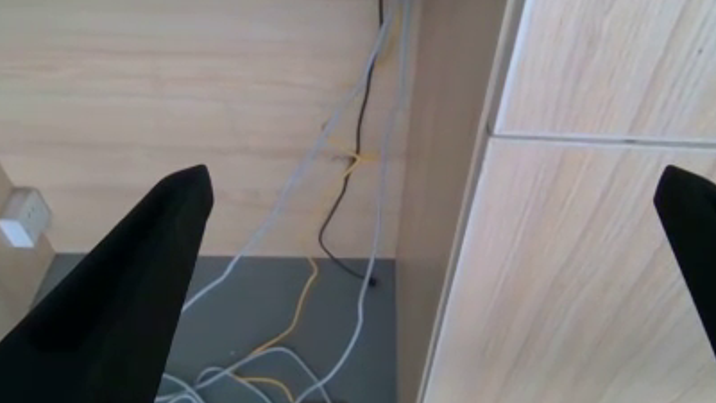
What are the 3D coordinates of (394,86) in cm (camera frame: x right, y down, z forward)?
(6.3, -18.2, 97.3)

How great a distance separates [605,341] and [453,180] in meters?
0.208

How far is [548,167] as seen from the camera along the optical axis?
0.379 metres

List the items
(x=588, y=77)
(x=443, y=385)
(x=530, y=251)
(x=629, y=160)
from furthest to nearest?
(x=443, y=385), (x=530, y=251), (x=629, y=160), (x=588, y=77)

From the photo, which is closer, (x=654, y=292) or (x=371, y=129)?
(x=654, y=292)

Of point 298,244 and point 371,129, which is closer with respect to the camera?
point 371,129

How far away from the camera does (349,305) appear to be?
4.122 ft

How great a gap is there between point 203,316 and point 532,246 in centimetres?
94.7

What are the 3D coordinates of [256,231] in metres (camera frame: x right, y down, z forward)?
(-0.206, 0.067, 1.274)

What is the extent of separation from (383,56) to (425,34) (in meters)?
0.150

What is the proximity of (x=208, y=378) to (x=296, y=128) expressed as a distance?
1.673 ft

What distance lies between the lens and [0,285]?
1156 millimetres

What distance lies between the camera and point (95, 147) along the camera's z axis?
112.2 cm

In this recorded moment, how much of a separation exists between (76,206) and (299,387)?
22.71 inches

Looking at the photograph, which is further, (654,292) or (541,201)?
(654,292)

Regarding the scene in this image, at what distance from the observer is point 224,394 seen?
3.772 ft

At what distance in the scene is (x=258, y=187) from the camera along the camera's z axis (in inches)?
46.29

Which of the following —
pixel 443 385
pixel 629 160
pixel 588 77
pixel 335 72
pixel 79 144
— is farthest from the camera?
pixel 79 144

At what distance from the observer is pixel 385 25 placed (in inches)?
34.84

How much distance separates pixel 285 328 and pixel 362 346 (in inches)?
6.33

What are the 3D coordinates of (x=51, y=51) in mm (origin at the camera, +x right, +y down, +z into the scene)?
(-475, -233, 975)

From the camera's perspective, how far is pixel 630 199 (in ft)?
1.351

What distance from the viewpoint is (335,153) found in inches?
43.20
